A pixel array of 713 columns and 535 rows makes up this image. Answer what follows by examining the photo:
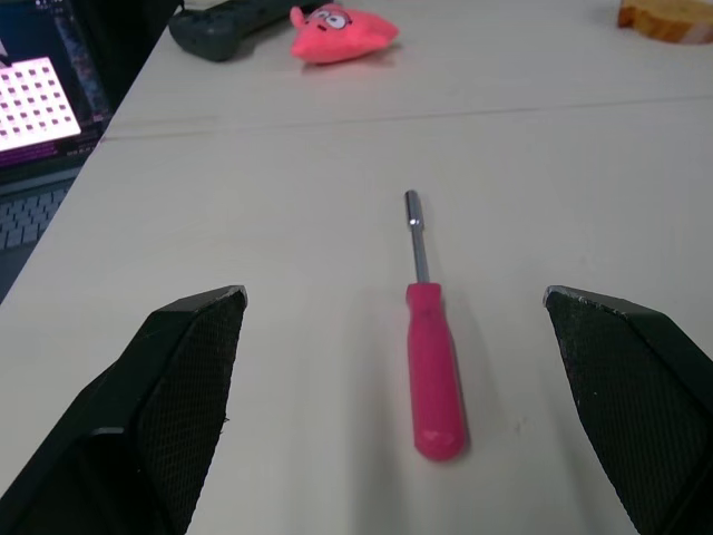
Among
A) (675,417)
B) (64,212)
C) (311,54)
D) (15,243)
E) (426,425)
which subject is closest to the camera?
(675,417)

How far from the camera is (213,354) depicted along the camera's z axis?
81mm

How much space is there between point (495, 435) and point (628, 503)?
0.106 meters

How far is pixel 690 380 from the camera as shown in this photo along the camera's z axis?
6.1 cm

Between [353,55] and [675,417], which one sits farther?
[353,55]

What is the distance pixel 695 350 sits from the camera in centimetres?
6.6

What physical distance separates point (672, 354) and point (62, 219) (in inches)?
13.65

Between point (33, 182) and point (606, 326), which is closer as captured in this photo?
point (606, 326)

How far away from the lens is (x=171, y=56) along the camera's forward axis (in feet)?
1.665

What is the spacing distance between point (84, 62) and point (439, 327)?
68.1 centimetres

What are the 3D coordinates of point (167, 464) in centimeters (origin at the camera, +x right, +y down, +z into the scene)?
(-2.8, 2.9, 6.3)

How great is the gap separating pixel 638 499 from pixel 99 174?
1.239 ft

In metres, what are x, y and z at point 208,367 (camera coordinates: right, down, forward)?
(-0.027, 0.018, 0.078)

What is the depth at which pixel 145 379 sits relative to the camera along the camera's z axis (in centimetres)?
6.0

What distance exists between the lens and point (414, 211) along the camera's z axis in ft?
0.887

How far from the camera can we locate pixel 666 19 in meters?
0.448

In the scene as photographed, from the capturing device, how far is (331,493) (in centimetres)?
15.9

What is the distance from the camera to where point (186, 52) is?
19.99 inches

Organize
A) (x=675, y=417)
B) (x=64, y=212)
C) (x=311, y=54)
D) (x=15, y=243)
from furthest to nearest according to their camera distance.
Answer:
(x=15, y=243) > (x=311, y=54) > (x=64, y=212) > (x=675, y=417)

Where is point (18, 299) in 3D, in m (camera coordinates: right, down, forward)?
(-0.193, 0.019, 0.244)

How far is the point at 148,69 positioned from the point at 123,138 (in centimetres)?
16.2

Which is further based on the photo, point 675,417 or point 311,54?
point 311,54

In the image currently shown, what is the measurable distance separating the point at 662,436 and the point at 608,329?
2.0 cm
